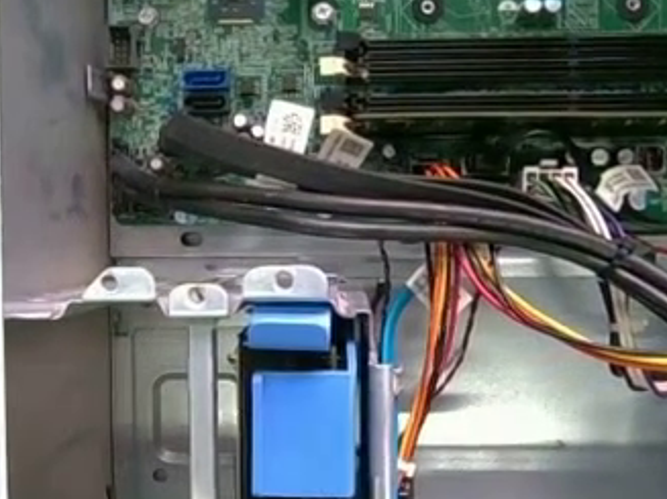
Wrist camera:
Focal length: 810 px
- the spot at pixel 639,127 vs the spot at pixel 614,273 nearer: the spot at pixel 614,273
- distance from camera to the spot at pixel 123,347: 0.320 metres
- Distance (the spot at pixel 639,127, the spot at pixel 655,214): 0.037 metres
